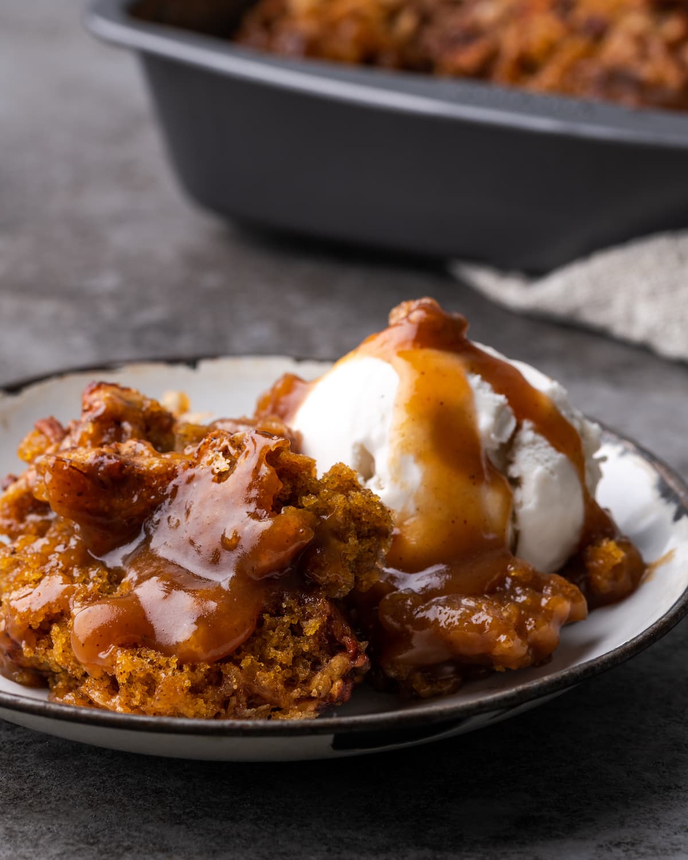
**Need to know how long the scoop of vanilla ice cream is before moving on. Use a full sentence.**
Lengthwise, the scoop of vanilla ice cream comes in at around 0.062 m.

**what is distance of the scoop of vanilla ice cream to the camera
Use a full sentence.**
The photo places the scoop of vanilla ice cream at a depth of 0.388 m.

